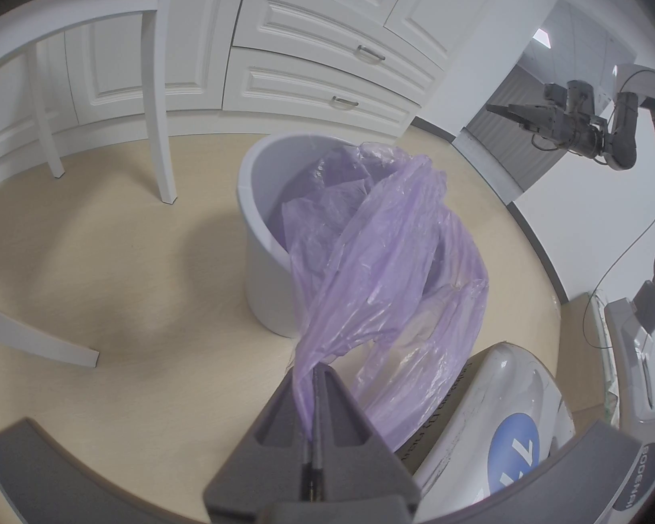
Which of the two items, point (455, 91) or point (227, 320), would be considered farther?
point (455, 91)

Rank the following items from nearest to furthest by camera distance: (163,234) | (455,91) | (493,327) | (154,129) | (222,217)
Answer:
(154,129), (163,234), (222,217), (493,327), (455,91)

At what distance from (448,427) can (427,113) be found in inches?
84.21

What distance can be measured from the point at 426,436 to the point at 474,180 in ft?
6.649

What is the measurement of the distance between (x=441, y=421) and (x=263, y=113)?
0.775 m

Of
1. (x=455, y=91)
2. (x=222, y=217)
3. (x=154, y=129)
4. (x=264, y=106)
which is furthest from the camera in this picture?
(x=455, y=91)

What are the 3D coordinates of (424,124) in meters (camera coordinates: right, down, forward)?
(0.922, -1.261, 1.615)

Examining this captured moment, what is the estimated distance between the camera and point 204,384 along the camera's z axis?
244mm

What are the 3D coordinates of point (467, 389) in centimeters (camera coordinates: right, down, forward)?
(14.3, 12.8, 16.7)

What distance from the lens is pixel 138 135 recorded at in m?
0.378

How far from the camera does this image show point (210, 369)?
258mm

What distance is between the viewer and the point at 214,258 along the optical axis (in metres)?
0.344

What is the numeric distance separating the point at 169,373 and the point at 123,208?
1.130 ft

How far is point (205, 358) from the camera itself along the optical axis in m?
0.262

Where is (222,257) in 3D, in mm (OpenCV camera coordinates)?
(-192, -8, 353)

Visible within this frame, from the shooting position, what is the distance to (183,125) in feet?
1.436

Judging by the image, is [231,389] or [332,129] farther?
[332,129]

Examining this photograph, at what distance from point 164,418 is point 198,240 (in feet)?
1.002

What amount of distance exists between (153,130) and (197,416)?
17.14 inches

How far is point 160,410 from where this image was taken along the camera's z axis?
19.7cm

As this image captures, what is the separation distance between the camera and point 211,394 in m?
0.242

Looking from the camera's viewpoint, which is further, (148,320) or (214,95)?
(214,95)

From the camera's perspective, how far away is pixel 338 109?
2.054ft
